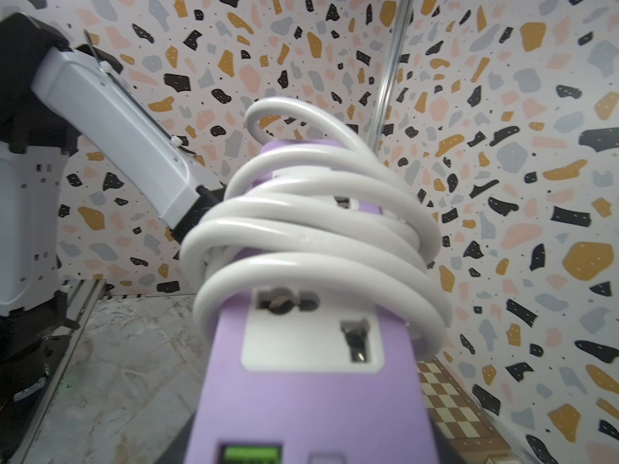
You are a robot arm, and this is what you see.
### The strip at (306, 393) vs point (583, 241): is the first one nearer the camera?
Yes.

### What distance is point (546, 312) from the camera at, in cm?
Roughly 47.0 centimeters.

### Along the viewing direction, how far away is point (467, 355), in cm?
It's roughly 58.8 centimeters from the lens.

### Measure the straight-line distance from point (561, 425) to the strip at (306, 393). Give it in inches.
Looks like 25.5 inches.

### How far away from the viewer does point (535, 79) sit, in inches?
I'd estimate 19.8 inches.

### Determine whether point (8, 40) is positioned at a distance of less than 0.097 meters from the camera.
No.

